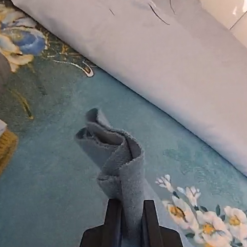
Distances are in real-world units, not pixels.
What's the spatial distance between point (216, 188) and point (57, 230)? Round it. about 31cm
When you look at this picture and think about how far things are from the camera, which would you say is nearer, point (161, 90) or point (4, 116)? point (4, 116)
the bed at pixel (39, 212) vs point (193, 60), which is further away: point (193, 60)
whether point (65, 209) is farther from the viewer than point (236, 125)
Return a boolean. false
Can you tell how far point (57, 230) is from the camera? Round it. about 25cm
